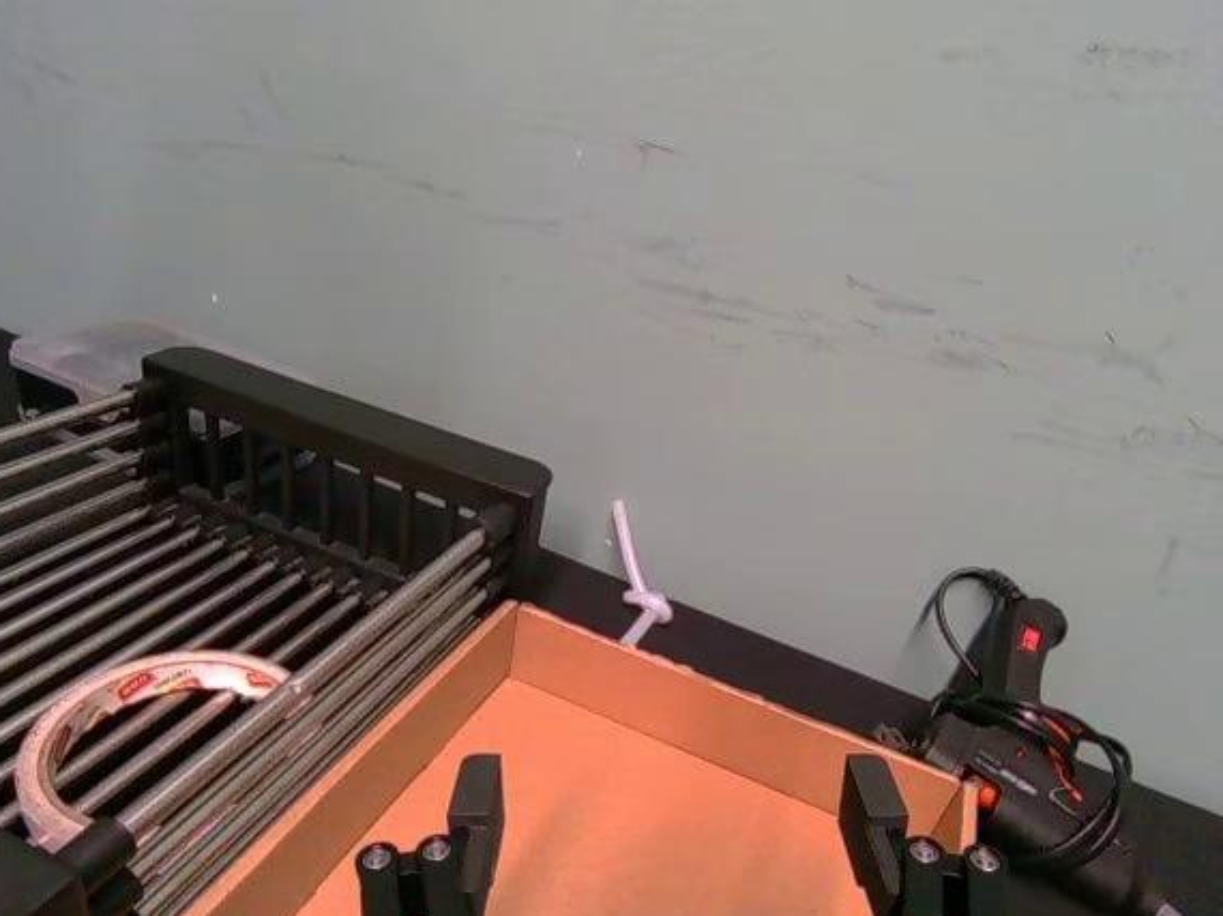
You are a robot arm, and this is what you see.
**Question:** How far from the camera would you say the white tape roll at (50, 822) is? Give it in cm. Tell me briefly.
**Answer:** It's roughly 25.4 cm from the lens.

